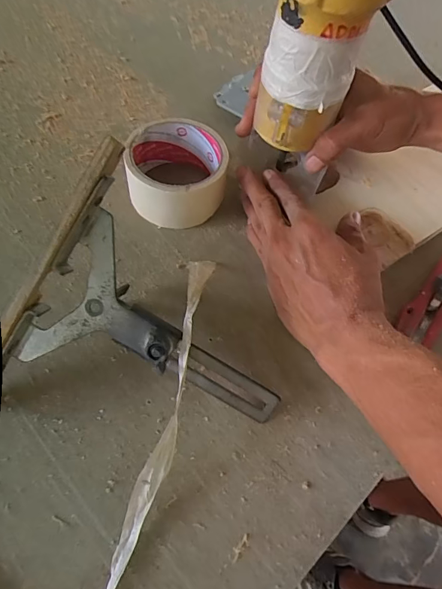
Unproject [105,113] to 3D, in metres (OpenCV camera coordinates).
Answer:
(-0.125, -0.195, 0.427)

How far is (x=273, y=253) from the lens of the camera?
304mm

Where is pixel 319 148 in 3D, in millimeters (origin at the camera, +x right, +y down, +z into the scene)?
(83, -124, 335)

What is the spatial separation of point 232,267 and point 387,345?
0.511ft

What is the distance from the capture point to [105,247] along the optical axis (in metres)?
0.26

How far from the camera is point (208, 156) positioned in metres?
0.38

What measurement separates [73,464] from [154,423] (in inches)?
2.31

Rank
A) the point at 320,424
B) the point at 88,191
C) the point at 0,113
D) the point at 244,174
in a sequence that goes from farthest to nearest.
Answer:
the point at 0,113 → the point at 244,174 → the point at 320,424 → the point at 88,191

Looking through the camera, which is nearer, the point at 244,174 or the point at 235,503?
the point at 235,503

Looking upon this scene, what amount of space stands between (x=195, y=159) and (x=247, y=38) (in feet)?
0.76

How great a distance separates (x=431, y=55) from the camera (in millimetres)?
1761

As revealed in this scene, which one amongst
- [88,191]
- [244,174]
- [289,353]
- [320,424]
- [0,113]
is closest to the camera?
[88,191]

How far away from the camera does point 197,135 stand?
37.0 centimetres

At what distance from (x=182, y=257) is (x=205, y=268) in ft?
0.18

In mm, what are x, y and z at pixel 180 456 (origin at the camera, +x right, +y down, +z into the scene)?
(-28, 112, 275)

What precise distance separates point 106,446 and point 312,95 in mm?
293

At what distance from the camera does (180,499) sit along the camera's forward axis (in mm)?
263

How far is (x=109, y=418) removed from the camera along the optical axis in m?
0.28

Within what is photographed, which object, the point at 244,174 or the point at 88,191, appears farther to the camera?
the point at 244,174

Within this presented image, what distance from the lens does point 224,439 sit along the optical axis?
0.928 ft

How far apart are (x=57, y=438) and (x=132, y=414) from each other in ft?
0.17

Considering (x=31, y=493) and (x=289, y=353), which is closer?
(x=31, y=493)

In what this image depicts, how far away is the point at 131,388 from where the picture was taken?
294mm
